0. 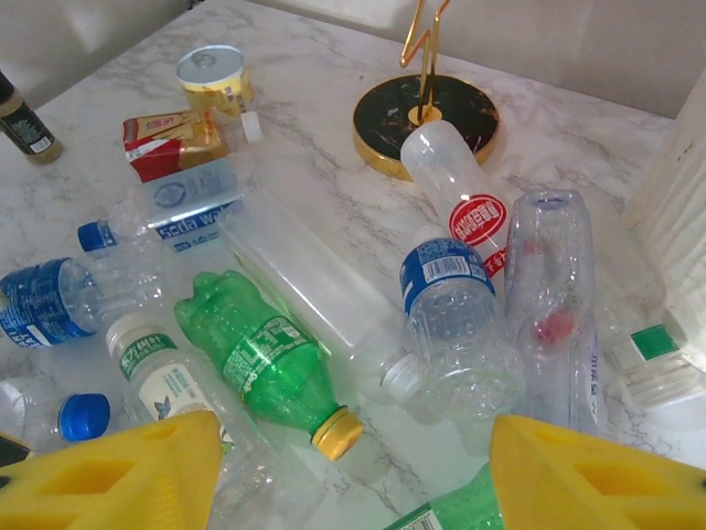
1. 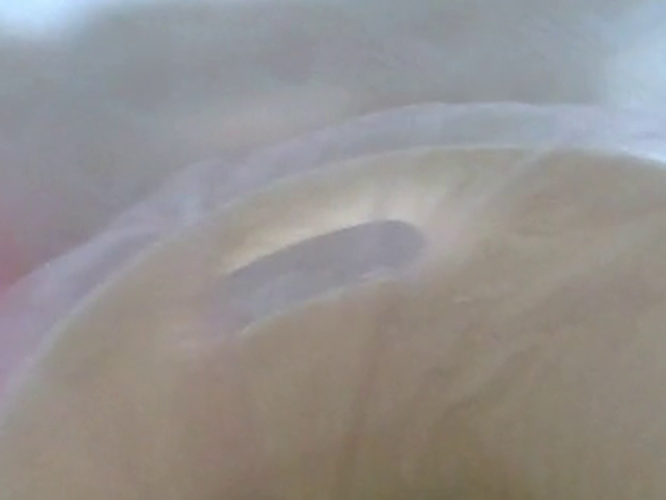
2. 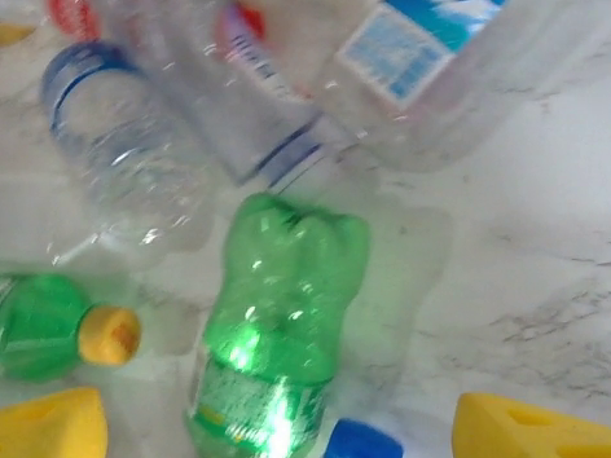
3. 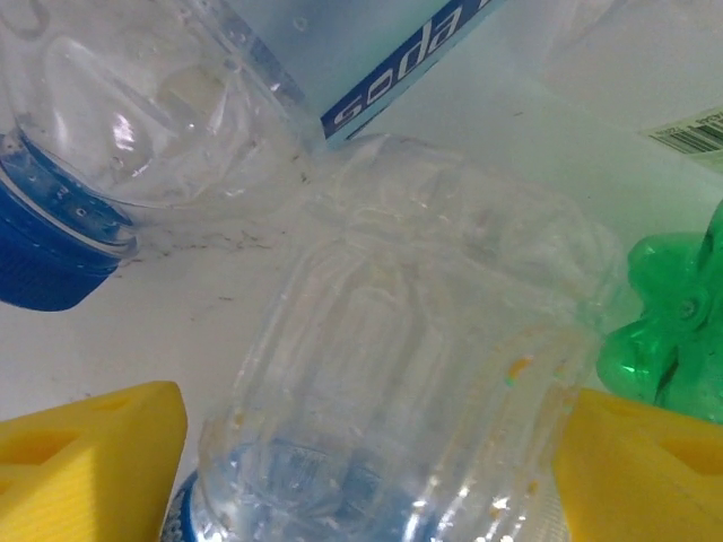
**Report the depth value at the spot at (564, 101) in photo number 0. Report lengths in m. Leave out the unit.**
0.489

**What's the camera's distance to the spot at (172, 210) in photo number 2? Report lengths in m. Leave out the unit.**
0.241

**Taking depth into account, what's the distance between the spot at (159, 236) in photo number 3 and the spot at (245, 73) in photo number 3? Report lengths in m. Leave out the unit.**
0.049

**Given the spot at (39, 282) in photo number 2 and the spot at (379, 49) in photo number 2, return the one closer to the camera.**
spot at (379, 49) in photo number 2

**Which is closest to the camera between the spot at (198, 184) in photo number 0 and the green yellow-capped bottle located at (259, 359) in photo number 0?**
green yellow-capped bottle located at (259, 359) in photo number 0

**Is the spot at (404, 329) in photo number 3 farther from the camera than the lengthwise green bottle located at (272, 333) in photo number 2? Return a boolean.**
false

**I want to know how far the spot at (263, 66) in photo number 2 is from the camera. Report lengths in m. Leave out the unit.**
0.223

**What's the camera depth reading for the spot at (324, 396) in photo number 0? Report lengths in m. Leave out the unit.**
0.277

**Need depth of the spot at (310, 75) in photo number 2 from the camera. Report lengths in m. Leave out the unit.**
0.275

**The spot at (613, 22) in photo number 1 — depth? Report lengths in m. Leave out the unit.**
0.348

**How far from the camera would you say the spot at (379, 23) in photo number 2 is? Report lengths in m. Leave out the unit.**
0.205

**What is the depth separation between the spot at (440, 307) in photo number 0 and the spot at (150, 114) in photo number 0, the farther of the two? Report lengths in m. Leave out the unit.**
0.247

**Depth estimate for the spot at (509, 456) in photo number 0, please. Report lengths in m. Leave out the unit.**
0.083

